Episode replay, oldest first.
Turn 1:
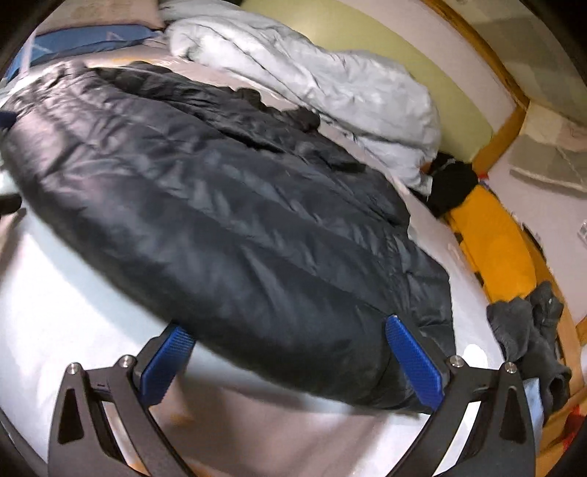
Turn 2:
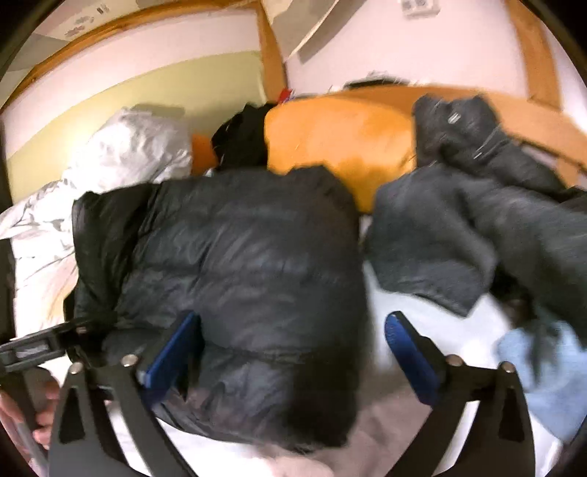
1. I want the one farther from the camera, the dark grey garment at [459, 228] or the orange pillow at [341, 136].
The orange pillow.
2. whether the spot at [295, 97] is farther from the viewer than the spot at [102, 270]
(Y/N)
Y.
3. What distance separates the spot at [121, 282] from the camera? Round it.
Around 14 centimeters.
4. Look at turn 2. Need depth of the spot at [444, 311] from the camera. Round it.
Around 18 centimeters.
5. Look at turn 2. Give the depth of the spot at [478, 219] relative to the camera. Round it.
Around 17 centimeters.
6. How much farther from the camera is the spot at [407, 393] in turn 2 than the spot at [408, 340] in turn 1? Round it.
4 centimeters.
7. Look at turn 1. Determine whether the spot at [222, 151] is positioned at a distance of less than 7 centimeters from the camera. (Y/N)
N.
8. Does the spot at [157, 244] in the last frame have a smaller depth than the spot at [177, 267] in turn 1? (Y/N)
N.
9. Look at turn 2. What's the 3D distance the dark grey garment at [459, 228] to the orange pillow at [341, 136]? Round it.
Around 26 centimeters.
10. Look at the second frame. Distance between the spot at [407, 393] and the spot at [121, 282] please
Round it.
Around 23 centimeters.
